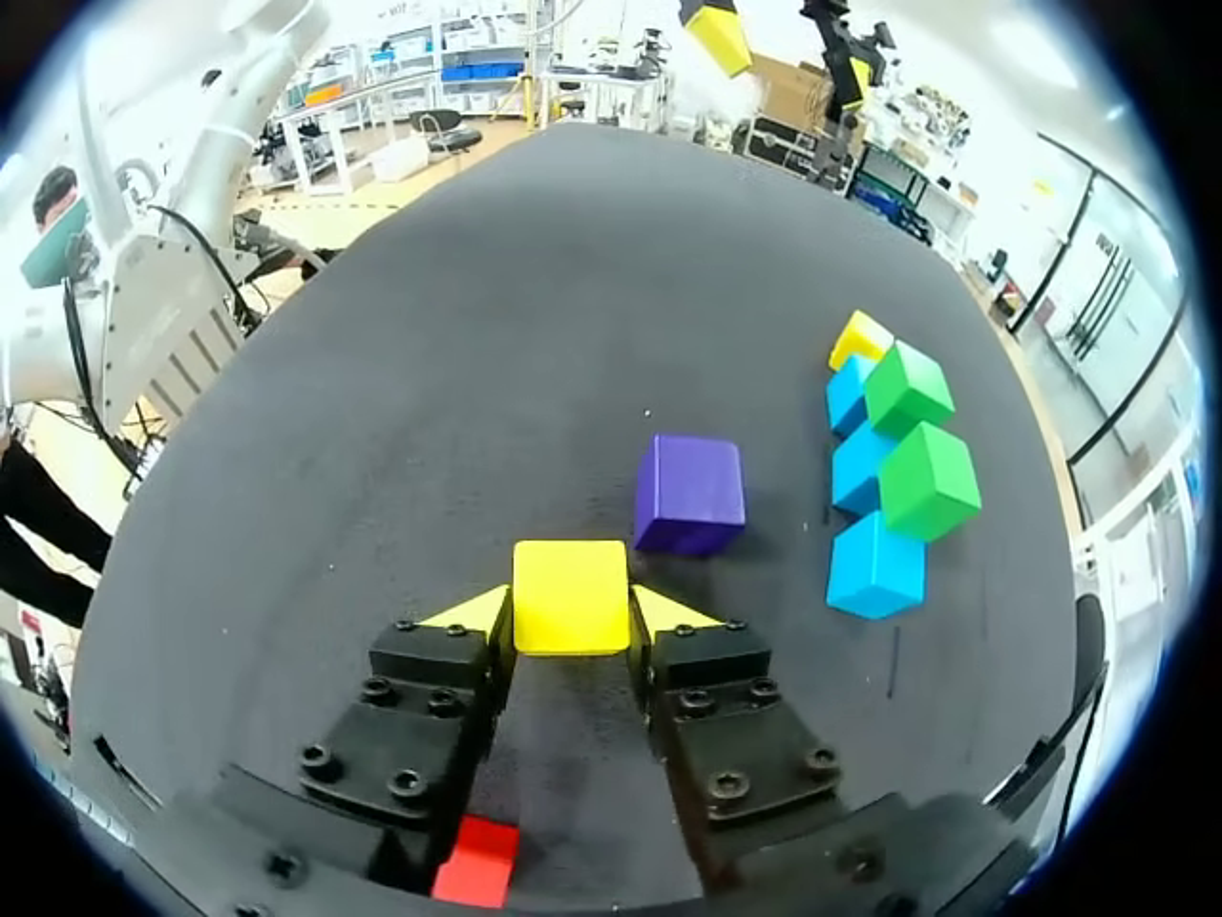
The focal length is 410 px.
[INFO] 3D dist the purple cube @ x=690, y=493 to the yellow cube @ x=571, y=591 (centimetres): 4.5
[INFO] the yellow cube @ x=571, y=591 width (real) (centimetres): 3.0
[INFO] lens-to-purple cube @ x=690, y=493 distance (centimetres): 11.6
